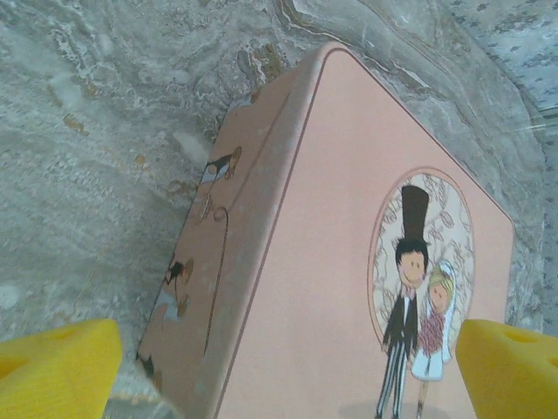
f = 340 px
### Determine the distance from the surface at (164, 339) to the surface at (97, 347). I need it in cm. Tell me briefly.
The surface at (164, 339) and the surface at (97, 347) sit about 8.0 centimetres from each other.

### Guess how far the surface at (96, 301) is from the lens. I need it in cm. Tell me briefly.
The distance between the lens and the surface at (96, 301) is 16.7 centimetres.

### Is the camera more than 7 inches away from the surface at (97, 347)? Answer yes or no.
no

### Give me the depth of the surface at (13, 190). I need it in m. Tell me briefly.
The surface at (13, 190) lies at roughly 0.148 metres from the camera.

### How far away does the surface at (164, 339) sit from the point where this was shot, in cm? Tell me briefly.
The depth of the surface at (164, 339) is 15.9 centimetres.

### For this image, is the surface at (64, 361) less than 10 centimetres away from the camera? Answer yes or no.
yes

